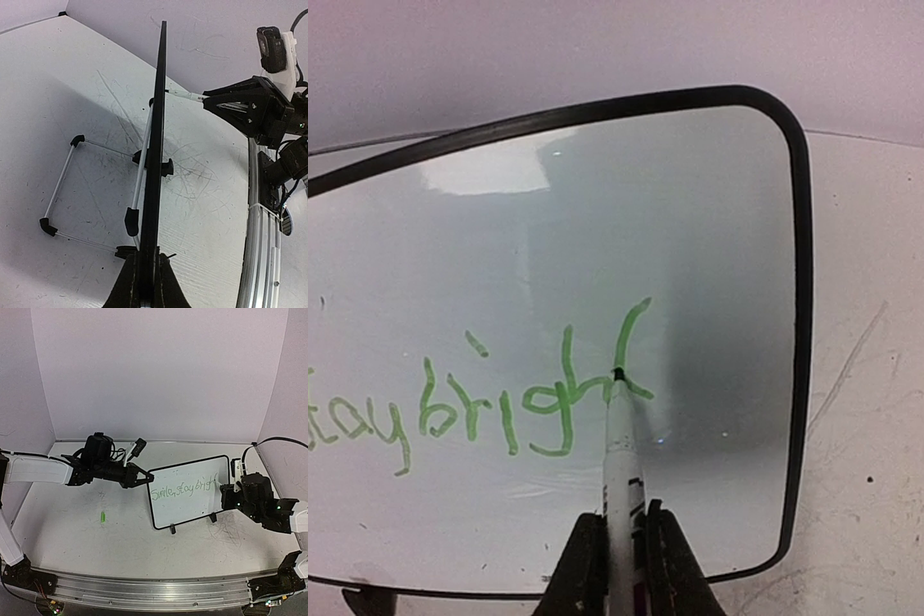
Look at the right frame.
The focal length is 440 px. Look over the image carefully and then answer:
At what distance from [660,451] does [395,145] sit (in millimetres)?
634

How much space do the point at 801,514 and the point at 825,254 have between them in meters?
0.209

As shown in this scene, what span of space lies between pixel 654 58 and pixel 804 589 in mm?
535

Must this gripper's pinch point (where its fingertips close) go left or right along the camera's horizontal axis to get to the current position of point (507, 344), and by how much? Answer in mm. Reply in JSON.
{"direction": "left", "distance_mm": 37}

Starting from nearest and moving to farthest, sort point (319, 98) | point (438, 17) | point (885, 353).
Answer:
point (885, 353)
point (438, 17)
point (319, 98)

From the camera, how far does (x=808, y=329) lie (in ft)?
0.432

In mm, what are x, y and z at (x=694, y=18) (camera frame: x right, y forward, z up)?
(88, 420, 327)

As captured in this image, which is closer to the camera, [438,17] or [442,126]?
[438,17]

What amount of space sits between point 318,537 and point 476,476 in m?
0.124

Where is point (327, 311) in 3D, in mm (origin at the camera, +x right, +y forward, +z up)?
(-98, 129, -1)

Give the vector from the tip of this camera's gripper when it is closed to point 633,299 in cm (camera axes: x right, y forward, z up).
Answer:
(0.1, 3.5, 5.5)

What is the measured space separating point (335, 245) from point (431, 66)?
1.819ft

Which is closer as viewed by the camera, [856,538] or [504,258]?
[504,258]

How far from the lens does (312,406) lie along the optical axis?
0.473ft

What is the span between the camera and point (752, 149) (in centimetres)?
11.1

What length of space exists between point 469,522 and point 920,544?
0.800ft

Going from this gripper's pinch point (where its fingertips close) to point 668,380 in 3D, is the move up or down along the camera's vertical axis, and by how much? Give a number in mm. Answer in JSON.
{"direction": "up", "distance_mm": 29}

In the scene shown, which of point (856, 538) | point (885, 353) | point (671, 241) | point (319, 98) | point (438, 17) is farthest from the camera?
point (319, 98)

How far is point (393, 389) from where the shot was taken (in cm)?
14.0

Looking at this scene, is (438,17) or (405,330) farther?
(438,17)

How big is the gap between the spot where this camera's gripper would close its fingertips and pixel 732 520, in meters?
0.089

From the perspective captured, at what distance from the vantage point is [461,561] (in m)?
0.176

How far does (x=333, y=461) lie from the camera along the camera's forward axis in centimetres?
15.5

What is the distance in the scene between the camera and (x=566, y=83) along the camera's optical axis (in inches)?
20.69

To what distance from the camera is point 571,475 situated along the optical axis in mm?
153

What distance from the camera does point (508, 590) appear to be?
7.27 inches

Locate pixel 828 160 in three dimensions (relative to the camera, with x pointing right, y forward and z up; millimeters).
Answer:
(225, 415, 158)
